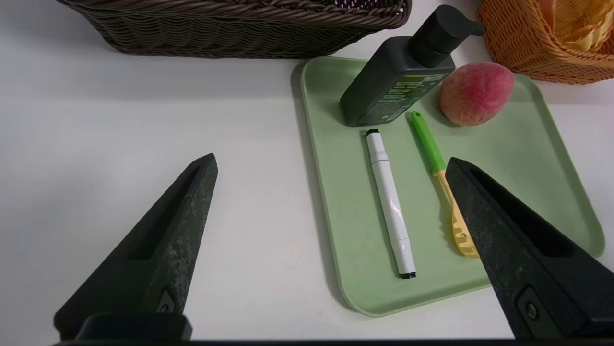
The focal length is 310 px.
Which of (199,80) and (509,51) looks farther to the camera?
(509,51)

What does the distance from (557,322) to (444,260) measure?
271mm

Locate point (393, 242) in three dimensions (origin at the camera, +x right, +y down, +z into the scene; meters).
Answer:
(0.084, 0.066, 0.299)

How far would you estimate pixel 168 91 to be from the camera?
28.5 cm

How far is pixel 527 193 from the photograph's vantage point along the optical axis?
39.4 cm

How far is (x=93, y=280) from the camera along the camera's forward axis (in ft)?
0.221

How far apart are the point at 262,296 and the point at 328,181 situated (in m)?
0.121

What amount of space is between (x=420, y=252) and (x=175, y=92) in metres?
0.286

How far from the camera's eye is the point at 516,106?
1.473 ft

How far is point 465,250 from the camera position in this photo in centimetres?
31.9

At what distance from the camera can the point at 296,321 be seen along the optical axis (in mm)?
255

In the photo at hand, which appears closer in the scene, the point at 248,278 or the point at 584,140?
the point at 248,278

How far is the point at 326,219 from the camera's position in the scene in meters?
0.284

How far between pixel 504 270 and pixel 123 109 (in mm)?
293

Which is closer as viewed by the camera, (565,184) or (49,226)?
(49,226)

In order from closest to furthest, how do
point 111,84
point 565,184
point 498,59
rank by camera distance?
point 111,84
point 565,184
point 498,59

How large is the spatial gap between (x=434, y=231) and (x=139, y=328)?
320mm

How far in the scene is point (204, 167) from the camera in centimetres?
11.1

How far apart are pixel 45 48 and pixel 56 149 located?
0.312 ft

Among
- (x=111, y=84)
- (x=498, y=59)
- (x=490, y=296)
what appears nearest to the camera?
(x=111, y=84)

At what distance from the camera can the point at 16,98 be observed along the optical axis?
24.4 centimetres

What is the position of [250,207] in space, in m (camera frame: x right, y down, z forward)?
(-0.050, 0.029, 0.275)

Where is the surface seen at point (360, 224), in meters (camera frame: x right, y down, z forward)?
(0.053, 0.048, 0.301)
